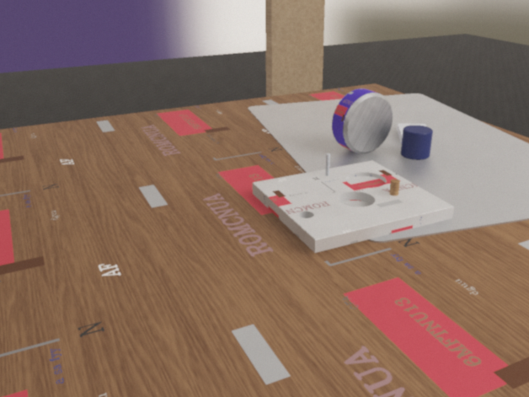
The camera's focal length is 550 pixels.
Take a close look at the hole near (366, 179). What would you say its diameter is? 4.7 cm
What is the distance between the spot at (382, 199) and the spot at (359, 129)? 17.0 cm
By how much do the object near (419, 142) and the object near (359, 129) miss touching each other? 1.8 cm
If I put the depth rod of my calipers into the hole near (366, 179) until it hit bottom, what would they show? 0.5 cm
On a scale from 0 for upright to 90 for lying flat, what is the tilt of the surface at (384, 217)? 89 deg
